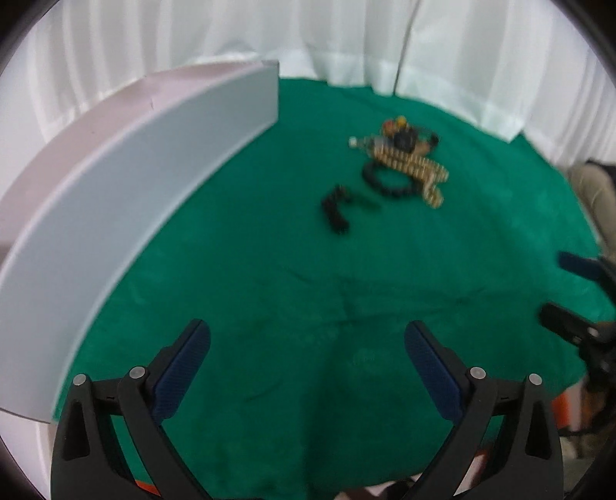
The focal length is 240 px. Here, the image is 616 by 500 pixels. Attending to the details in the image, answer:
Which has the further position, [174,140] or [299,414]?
[174,140]

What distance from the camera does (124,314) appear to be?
14.6cm

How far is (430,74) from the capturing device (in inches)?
17.08

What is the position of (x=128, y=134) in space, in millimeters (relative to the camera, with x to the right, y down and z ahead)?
(-130, -87, 121)

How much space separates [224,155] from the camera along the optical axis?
0.250 meters

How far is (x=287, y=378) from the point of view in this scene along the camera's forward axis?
0.134m

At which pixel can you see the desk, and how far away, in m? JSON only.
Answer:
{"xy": [270, 277], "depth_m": 0.176}

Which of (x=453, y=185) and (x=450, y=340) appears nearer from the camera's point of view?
(x=450, y=340)

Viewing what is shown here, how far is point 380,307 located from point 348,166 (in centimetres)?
17.5

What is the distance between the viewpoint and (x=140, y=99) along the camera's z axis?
0.964 ft

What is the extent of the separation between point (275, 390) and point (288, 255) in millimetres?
102

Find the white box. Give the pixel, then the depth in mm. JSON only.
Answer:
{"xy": [127, 181], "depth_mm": 139}

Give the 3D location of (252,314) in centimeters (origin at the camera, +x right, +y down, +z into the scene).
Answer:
(-3.7, 4.2, 15.8)

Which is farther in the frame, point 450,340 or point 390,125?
point 390,125

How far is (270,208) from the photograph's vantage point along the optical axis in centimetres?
21.7

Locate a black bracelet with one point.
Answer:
(385, 181)

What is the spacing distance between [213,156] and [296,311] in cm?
18.7

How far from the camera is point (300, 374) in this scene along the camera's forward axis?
0.447 ft

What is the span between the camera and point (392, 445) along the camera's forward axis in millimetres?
108

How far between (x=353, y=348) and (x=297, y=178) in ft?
0.583
